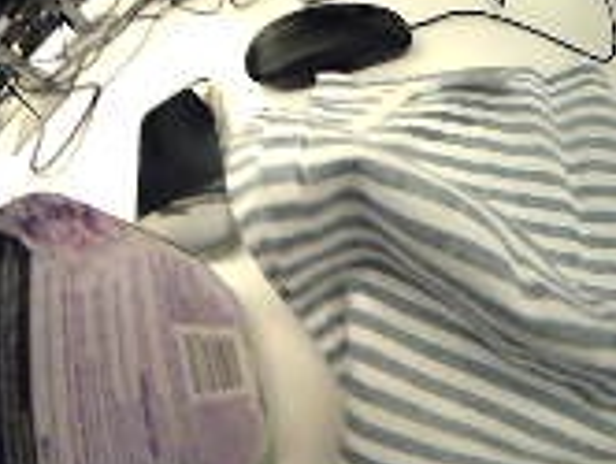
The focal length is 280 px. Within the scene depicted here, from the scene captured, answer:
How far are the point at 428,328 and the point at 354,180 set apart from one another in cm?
5.8

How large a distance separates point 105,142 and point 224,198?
0.608ft

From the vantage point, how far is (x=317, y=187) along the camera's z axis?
0.266 feet

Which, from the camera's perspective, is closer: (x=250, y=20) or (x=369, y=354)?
(x=369, y=354)

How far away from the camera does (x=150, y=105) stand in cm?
22.2

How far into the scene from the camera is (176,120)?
0.191m

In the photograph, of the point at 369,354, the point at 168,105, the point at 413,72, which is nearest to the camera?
the point at 369,354

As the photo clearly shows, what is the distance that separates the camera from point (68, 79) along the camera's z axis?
0.374 meters

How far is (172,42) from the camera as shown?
0.264 metres

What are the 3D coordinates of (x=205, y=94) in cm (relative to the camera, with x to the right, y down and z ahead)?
(-7.1, -10.7, 19.2)

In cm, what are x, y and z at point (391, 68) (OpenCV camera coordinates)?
(5.5, -9.6, 15.9)

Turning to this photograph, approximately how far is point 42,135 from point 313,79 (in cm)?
45.5

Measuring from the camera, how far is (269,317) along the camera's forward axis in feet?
0.390

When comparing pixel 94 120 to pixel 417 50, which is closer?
pixel 417 50

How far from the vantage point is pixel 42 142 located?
30.2cm

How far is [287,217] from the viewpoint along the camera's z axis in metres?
0.087

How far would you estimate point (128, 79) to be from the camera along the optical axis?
26.5cm

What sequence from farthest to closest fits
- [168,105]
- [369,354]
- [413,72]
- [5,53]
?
1. [5,53]
2. [168,105]
3. [413,72]
4. [369,354]

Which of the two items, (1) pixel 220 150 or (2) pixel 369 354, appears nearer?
(2) pixel 369 354

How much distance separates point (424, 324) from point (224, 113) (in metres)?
0.170

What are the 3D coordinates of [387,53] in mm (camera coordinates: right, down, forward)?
(56, -108, 161)

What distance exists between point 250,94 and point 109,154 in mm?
149

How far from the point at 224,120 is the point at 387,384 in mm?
172
